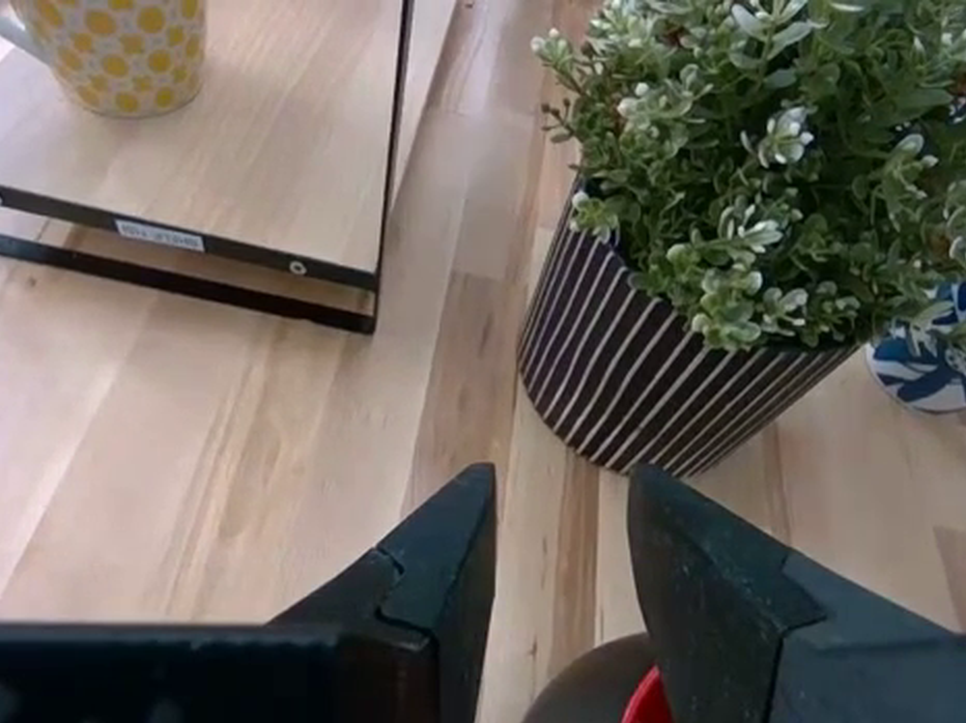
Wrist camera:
Operator: Would moving the gripper 18 cm in its pointing direction leave it still before the potted plant at column 807, row 152? Write 1 for yes and 0 for no.
Robot: 0
Operator: fingertips to the yellow-dotted mug at column 121, row 48, forward component along the tool axis only?
Robot: 22.3 cm
Operator: Sideways adjustment for the yellow-dotted mug at column 121, row 48?
Robot: 18.0 cm to the left
Operator: If the end effector should aim straight at the potted plant at column 807, row 152, what in-plane move is needed?
Robot: 7.3 cm to the right; 5.1 cm up
